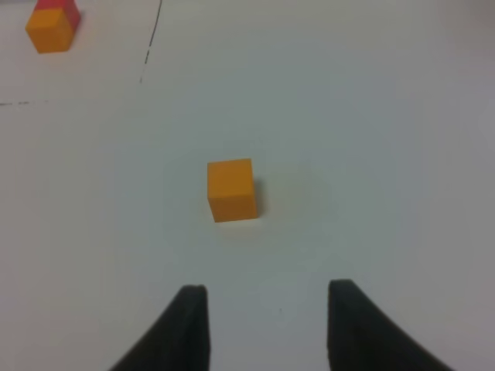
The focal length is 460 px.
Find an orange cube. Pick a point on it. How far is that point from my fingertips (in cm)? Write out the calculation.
Where the fingertips would meet: pixel (263, 307), depth ≈ 12.0 cm
Orange cube: pixel (230, 189), depth ≈ 39.0 cm
Forward = object depth − fingertip depth = 39.0 − 12.0 = 27.0 cm
Right of the fingertips ≈ -1.7 cm
Down from the fingertips ≈ -3.0 cm
Total distance = √(forward² + right² + down²) = √(27.0² + (-1.7)² + (-3.0)²) = 27.2 cm
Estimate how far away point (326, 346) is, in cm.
34.1
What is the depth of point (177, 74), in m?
0.56
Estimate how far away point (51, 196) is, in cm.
45.9
